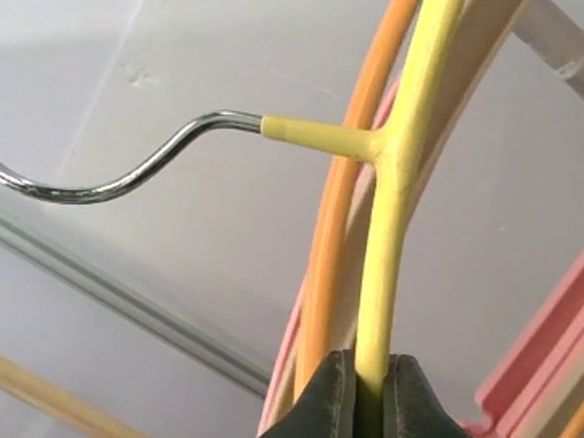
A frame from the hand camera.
| the spot at pixel (x=193, y=2) depth estimate (cm) | 56.7 |
| the spot at pixel (x=217, y=73) depth estimate (cm) | 60.8 |
| the spot at pixel (x=522, y=216) depth estimate (cm) | 57.9 |
| the spot at pixel (x=446, y=243) depth estimate (cm) | 64.0 |
